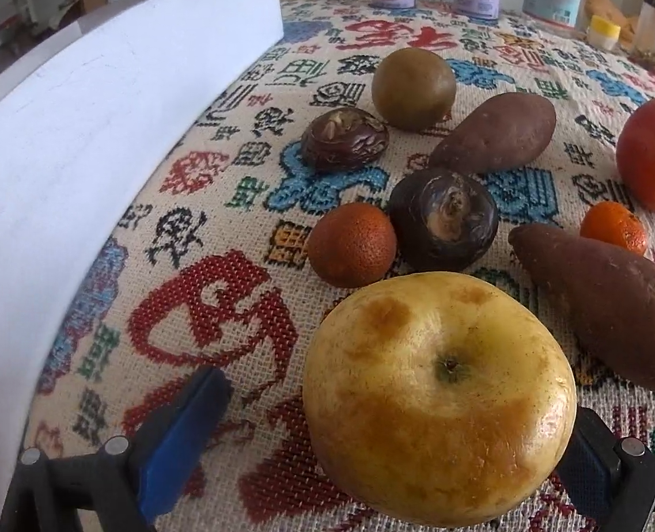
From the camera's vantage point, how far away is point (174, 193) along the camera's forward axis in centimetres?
18.2

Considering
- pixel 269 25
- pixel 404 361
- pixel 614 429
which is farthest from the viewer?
pixel 269 25

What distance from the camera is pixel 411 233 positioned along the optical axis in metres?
0.121

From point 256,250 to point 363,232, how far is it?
5.4cm

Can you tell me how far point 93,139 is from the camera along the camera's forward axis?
14.3 centimetres

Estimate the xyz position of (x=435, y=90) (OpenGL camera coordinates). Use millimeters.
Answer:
(55, 94, -166)

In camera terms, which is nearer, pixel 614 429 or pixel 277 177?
pixel 614 429

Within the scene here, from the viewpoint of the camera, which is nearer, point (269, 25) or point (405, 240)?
point (405, 240)

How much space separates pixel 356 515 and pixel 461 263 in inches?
3.67

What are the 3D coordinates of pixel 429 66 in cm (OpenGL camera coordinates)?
(5.2, 10.8, -16.3)

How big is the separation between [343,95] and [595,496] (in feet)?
0.823

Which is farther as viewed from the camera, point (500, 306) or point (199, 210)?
point (199, 210)

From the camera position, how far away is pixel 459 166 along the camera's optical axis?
0.496ft

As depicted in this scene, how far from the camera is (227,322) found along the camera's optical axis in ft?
0.430

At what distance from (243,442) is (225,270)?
7.1cm

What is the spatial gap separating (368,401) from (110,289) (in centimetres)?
14.2

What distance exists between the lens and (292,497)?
0.092 m

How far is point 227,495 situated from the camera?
0.306ft

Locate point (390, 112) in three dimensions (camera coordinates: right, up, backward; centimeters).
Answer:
(3.3, 8.5, -18.1)

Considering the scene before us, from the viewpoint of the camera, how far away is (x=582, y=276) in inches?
3.73

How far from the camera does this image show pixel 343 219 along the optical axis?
0.391 feet

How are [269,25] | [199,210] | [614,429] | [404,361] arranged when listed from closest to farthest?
[404,361] < [614,429] < [199,210] < [269,25]

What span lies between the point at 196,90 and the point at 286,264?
0.536ft
